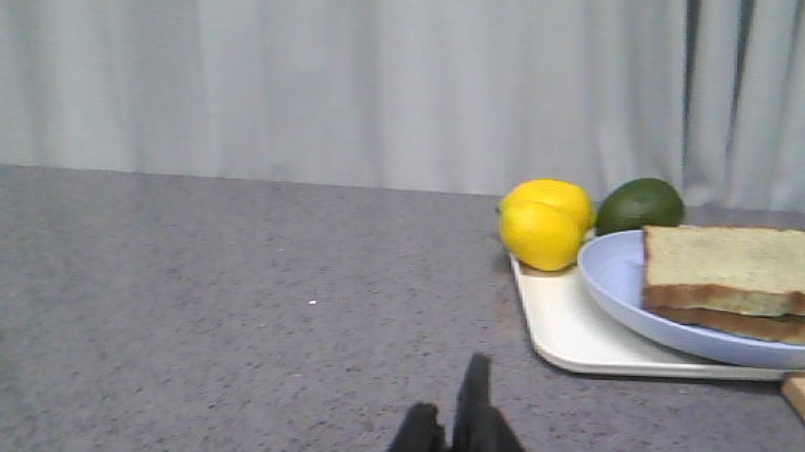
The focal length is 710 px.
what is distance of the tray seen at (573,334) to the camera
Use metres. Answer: 0.535 metres
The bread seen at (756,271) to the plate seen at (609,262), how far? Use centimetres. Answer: 12.9 centimetres
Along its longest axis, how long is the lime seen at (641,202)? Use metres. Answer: 0.074 metres
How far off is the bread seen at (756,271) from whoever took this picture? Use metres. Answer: 0.528 metres
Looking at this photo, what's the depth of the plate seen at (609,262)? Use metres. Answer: 0.621 metres
